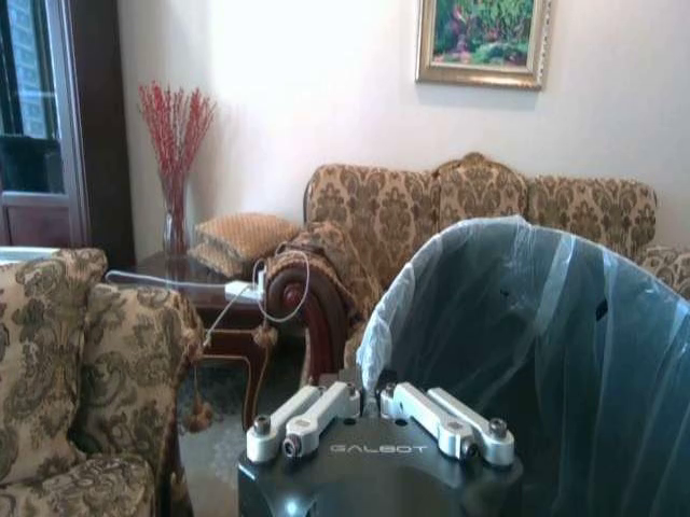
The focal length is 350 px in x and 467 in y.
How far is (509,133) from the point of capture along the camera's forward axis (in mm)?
2272

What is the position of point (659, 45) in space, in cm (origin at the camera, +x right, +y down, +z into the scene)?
(195.3, -101.3, 222.9)

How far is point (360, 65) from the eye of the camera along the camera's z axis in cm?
218.7

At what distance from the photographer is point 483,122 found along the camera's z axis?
2.259 m

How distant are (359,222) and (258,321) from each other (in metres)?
0.743

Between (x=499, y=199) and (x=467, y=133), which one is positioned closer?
(x=499, y=199)

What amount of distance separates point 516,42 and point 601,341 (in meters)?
2.388

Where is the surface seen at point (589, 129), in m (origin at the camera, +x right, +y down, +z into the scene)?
(1.555, -0.633, 2.284)

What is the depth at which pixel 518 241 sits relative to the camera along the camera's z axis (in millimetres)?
241

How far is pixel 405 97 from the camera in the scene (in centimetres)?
222.2

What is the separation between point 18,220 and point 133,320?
1.550m

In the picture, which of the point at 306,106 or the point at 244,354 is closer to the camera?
the point at 244,354

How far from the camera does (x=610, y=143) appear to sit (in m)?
2.299

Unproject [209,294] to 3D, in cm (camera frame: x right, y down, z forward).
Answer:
(-64.0, 12.0, 158.1)

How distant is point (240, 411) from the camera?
5.743 feet

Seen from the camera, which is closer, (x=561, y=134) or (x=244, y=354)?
(x=244, y=354)

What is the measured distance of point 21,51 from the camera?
176.0cm

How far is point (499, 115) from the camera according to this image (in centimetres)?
225.7

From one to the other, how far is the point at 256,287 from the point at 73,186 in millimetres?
1134

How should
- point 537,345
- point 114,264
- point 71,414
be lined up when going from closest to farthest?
point 537,345 < point 71,414 < point 114,264

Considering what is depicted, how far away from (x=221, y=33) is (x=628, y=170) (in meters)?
2.705

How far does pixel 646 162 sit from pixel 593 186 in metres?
0.619

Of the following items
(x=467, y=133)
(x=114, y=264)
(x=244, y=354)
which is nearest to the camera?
(x=244, y=354)
